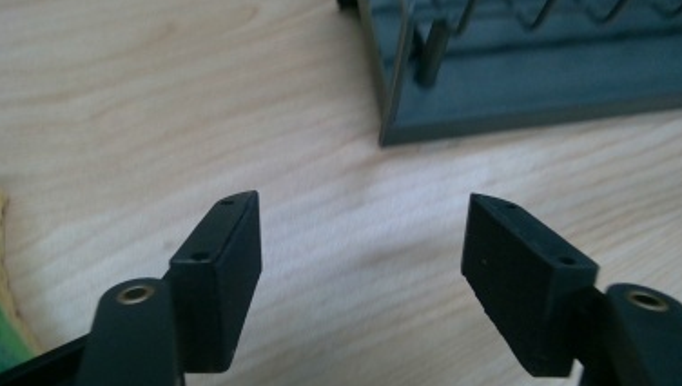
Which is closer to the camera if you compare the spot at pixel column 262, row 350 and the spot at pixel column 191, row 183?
It looks like the spot at pixel column 262, row 350 is nearer.

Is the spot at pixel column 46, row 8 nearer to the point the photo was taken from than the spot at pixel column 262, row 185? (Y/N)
N

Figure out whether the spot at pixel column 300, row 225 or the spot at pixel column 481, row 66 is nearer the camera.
The spot at pixel column 300, row 225 is the nearer one.

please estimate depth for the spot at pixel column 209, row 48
18.4 cm from the camera.

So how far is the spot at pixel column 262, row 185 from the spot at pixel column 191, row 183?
2.6 cm

